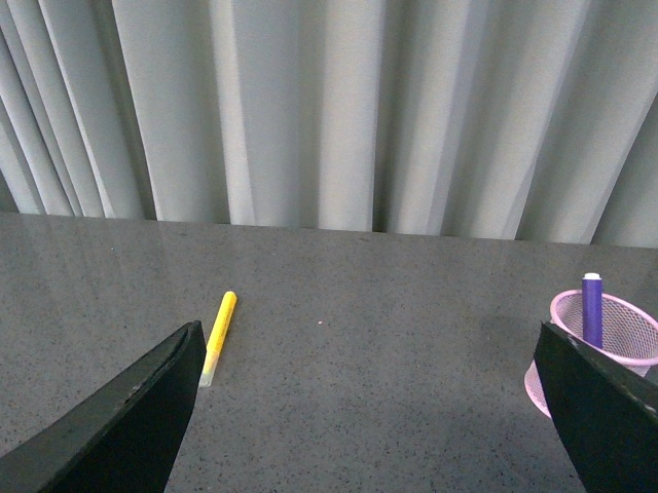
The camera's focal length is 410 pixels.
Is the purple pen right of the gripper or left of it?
right
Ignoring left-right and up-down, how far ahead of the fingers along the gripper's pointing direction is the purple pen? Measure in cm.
22.9 centimetres
